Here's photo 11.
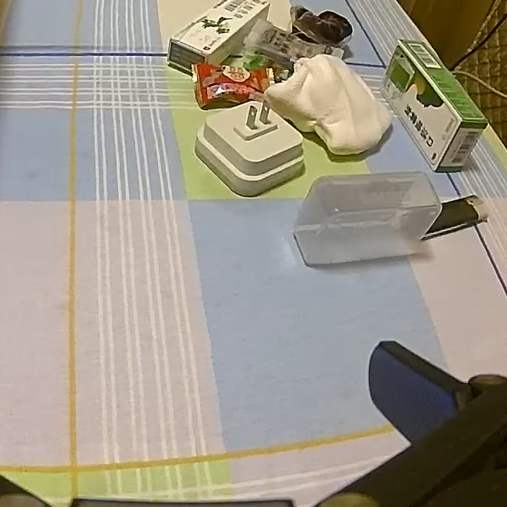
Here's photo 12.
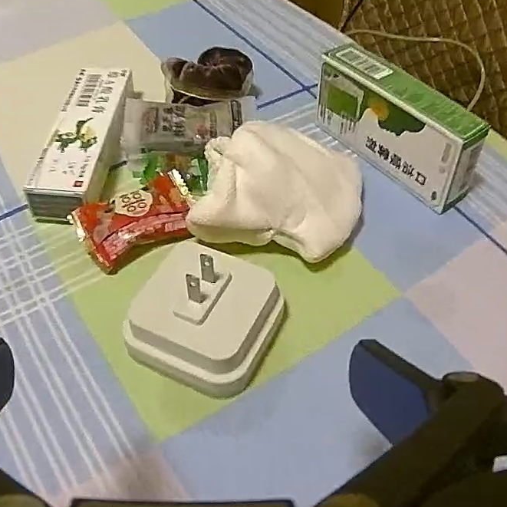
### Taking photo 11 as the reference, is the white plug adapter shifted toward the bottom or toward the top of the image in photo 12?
Toward the bottom

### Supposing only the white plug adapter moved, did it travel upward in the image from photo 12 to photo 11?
Yes

